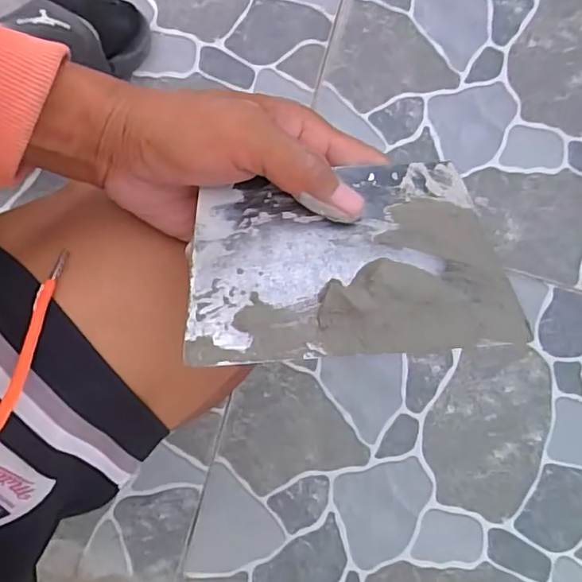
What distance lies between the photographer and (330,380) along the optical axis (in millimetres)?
564

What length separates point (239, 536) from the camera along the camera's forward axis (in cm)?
54.3

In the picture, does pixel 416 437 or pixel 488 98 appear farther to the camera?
pixel 488 98

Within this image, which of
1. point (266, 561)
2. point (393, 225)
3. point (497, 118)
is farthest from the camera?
point (497, 118)

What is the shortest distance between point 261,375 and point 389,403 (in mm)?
128

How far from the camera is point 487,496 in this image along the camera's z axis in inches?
21.56

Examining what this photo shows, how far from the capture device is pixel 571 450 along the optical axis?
55.4cm

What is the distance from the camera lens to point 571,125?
60.7 cm

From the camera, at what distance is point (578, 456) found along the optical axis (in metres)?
0.554

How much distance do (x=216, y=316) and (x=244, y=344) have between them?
0.016 meters

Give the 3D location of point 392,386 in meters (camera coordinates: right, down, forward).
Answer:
(0.099, 0.093, 0.566)

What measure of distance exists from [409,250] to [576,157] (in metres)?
0.444

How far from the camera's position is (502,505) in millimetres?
546

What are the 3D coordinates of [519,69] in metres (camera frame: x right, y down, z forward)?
(0.245, -0.237, 0.620)

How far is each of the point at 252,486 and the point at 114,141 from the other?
0.389 metres

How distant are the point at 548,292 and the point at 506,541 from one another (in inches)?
9.56

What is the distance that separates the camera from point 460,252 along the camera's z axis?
0.847 ft

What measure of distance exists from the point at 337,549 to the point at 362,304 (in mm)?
386

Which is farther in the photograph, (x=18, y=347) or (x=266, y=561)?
(x=266, y=561)

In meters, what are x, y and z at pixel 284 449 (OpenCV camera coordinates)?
(-0.006, 0.152, 0.556)

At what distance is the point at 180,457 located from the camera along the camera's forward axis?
553mm

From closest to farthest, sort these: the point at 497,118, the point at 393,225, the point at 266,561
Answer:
the point at 393,225 < the point at 266,561 < the point at 497,118

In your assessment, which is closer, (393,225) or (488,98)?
(393,225)
